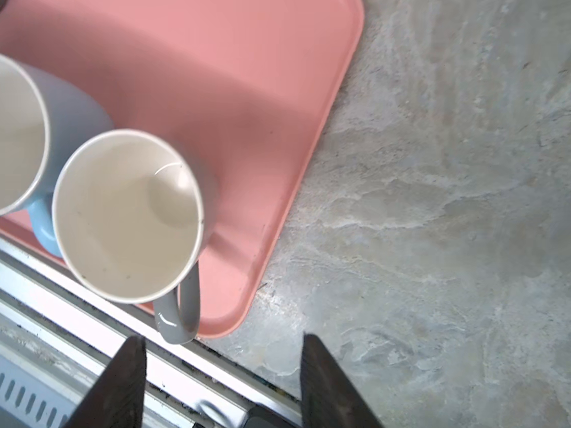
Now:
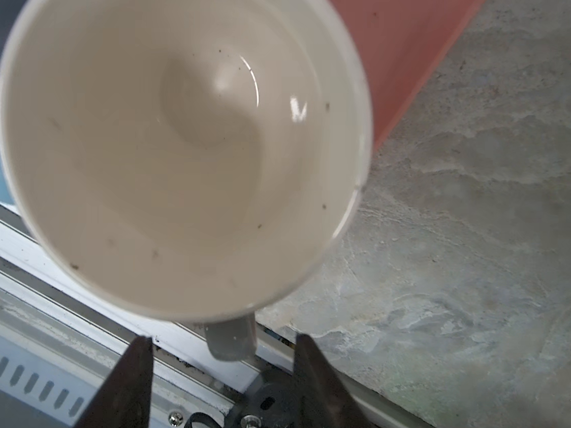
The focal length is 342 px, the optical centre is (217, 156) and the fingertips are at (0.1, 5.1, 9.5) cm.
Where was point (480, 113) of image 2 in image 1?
[359, 182]
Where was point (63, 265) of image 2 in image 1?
[87, 284]
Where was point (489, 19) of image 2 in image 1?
[345, 124]
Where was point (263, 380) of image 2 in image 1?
[249, 416]
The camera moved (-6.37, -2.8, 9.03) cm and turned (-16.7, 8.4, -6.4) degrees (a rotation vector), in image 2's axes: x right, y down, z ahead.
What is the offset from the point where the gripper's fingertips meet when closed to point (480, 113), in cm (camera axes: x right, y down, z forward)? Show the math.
Same point in image 1: (359, 182)
Lens distortion: small
Corrected for the turn = (359, 182) rotated by (16.7, -8.4, 6.4) degrees = (306, 95)
Parallax in x = 306 - 480 = -174 px
Pixels from centre = 306 - 217 = 89 px
Depth = (focal length * move right - pixels from centre * move ahead) / parallax = (342 * (-6.37) - 89 * 9.03) / (-174) = (-2178.54 - 803.67) / (-174) = -2982.21 / (-174) = 17.1 cm
Right of the camera: about 13.2 cm
Down from the camera: about -2.0 cm
From the fingertips = (right, down, depth) - fingertips = (13.2, -2.0, 17.1) - (0.1, 5.1, 9.5) = (13.1, -7.1, 7.6) cm
Between the fingers? no
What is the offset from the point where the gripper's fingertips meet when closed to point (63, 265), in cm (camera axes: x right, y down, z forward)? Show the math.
Same point in image 1: (87, 284)
Lens distortion: small, but non-square pixels can throw off triangulation
Depth by eye: about 8.2 cm
Right of the camera: about -3.7 cm
Down from the camera: about 2.4 cm
From the fingertips = (right, down, depth) - fingertips = (-3.7, 2.4, 8.2) - (0.1, 5.1, 9.5) = (-3.8, -2.7, -1.3) cm
Between the fingers? no
